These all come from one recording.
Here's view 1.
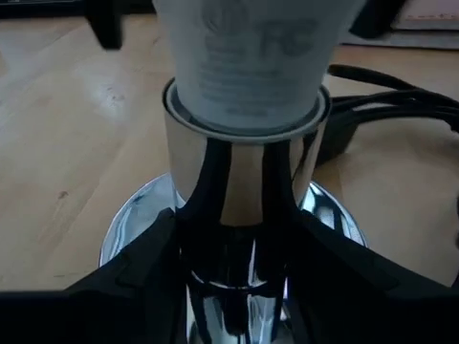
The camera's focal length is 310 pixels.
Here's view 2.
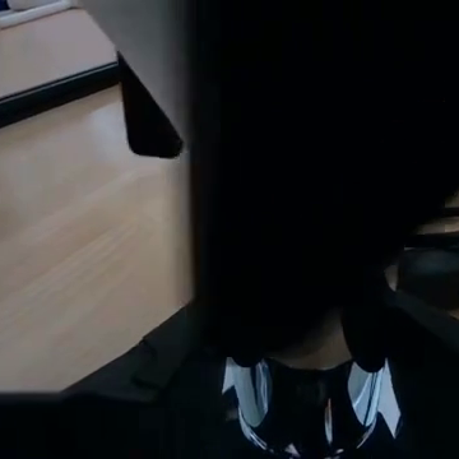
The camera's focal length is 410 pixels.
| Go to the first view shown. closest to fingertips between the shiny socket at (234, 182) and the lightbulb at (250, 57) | the shiny socket |
